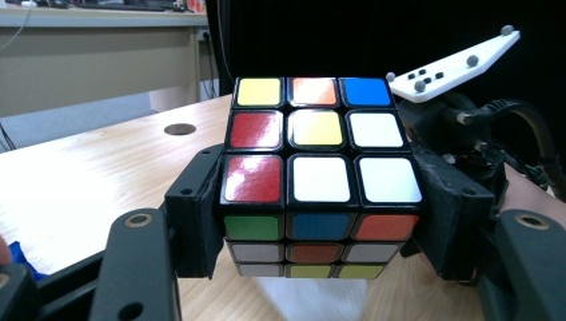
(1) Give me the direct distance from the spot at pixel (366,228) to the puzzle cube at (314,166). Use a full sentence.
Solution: The distance from the spot at pixel (366,228) to the puzzle cube at (314,166) is 1in.
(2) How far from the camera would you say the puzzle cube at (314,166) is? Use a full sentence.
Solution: In camera coordinates, the puzzle cube at (314,166) has a depth of 3in.
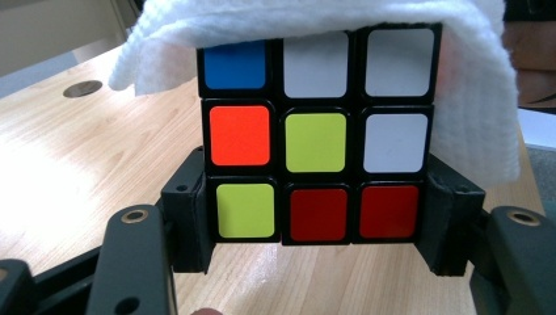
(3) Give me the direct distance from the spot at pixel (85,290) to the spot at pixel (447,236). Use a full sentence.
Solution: The distance from the spot at pixel (85,290) to the spot at pixel (447,236) is 3in.
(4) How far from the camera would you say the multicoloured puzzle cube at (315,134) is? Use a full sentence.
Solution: In camera coordinates, the multicoloured puzzle cube at (315,134) has a depth of 3in.
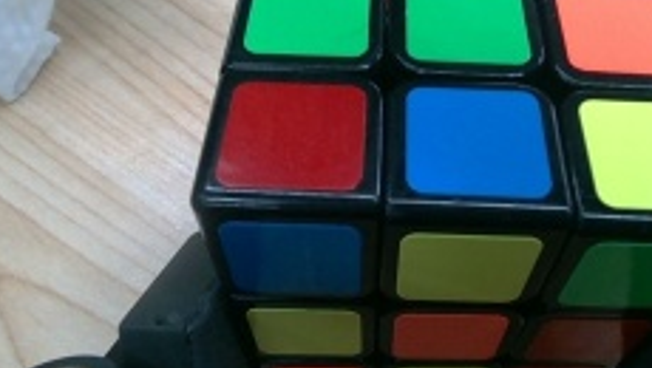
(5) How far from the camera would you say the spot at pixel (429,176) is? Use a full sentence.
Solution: In camera coordinates, the spot at pixel (429,176) has a depth of 2in.
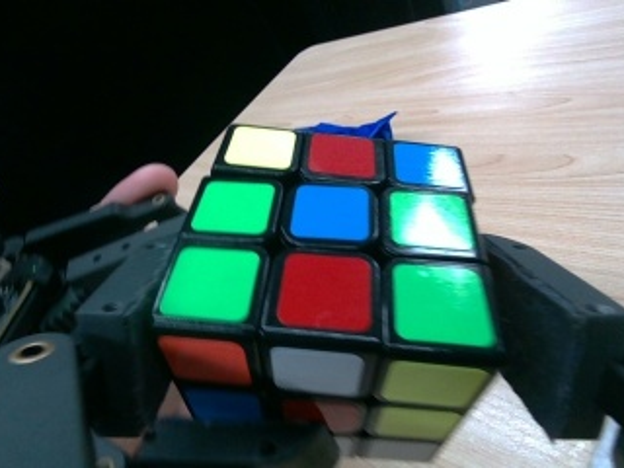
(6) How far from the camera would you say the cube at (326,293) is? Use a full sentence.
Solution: In camera coordinates, the cube at (326,293) has a depth of 3in.
